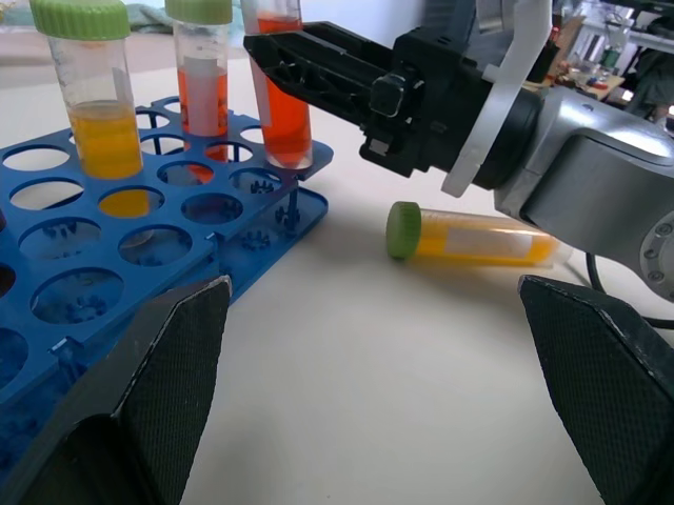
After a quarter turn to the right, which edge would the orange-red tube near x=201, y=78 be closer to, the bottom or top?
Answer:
Top
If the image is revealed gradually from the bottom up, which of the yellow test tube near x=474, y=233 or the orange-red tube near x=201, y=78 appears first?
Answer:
The yellow test tube
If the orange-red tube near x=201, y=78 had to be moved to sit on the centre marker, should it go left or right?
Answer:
Right
